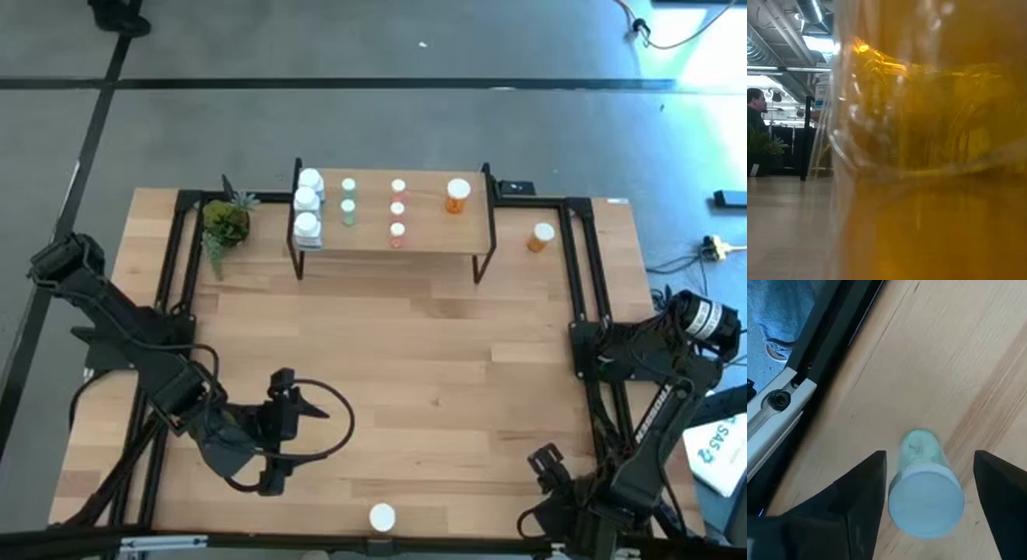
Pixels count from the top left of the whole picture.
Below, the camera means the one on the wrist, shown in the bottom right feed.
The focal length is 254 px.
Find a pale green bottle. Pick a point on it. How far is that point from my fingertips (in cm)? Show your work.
Where the fingertips would meet: pixel (935, 461), depth ≈ 10.9 cm
Pale green bottle: pixel (920, 473), depth ≈ 8.3 cm
Ahead = object depth - fingertip depth = 8.3 - 10.9 = -2.6 cm
Right of the fingertips ≈ -0.7 cm
Down from the fingertips ≈ 0.0 cm
Distance = √(ahead² + right² + down²) = √((-2.6)² + (-0.7)² + 0.0²) = 2.7 cm
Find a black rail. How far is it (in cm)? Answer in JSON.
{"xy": [825, 334], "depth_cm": 13.5}
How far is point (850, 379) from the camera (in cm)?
14.4
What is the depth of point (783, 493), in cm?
16.0
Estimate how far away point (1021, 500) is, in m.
0.076
